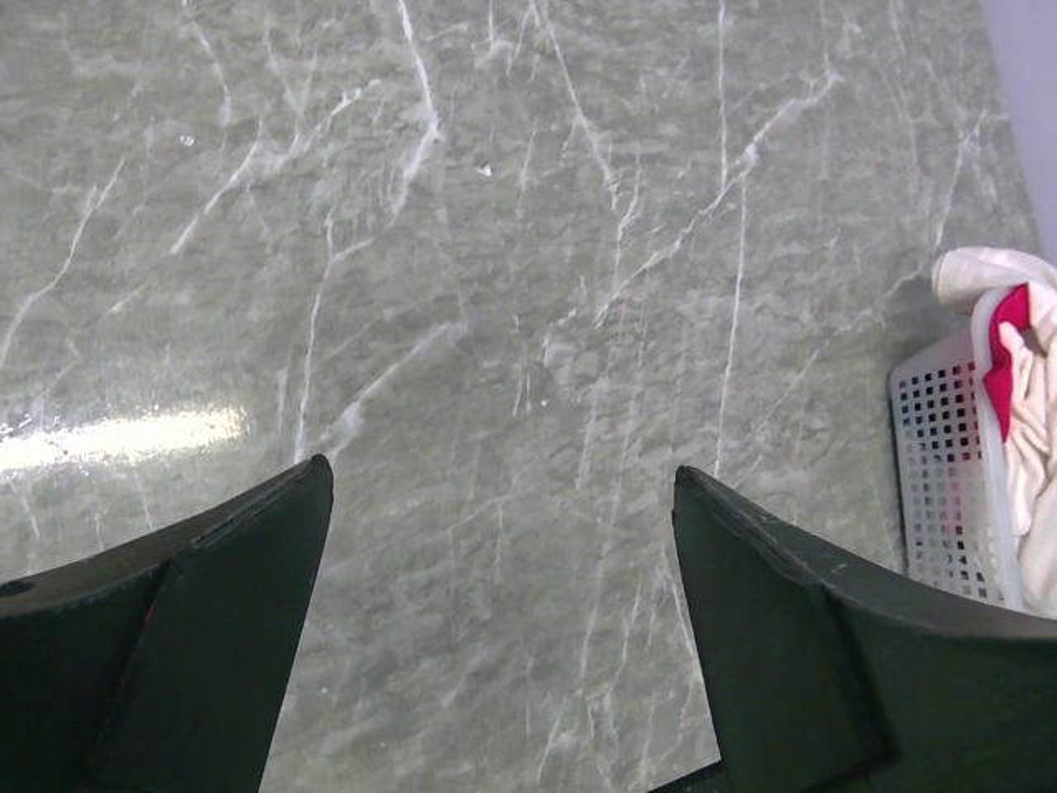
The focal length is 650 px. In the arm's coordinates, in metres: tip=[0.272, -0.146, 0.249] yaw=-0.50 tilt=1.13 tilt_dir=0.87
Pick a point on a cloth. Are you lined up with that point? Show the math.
Cloth: at (1021, 379)
Going straight down, the gripper lands at: (351, 508)
Gap right in the picture ~ 0.422 m
Gap up in the picture ~ 0.095 m
Picture right, in the arm's axes = (cos(yaw), sin(yaw)) = (cos(-0.50), sin(-0.50)) = (0.878, -0.479)
Picture up, in the arm's axes = (-sin(yaw), cos(yaw)) = (0.479, 0.878)
Move = gap right * picture right + gap up * picture up = 0.422 * (0.878, -0.479) + 0.095 * (0.479, 0.878) = (0.416, -0.119) m
Target = tip + move = (0.272, -0.146) + (0.416, -0.119) = (0.688, -0.265) m
Length of the move = sqrt(0.416**2 + (-0.119)**2) = 0.433 m
Lined up (within 0.02 m)? 0.433 >= 0.02, so no
